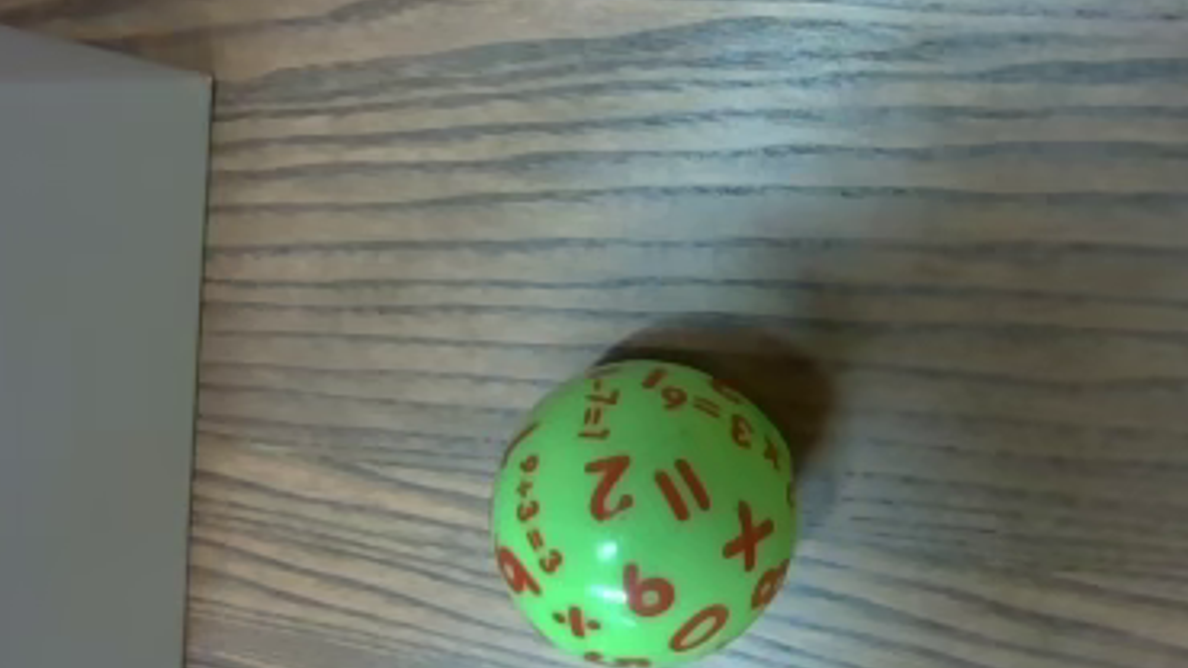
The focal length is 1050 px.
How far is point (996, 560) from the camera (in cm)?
24.7
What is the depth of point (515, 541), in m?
0.206
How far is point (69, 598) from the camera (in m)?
0.257
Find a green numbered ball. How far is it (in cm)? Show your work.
Pixel: (646, 460)
Edges: (643, 361), (643, 666)
Apparent span = 666 - 361 = 305 px
Actual span ~ 6.1 cm
Distance from the camera = focal length * actual span / apparent span = 1050 * 6.1 / 305 = 21.0 cm
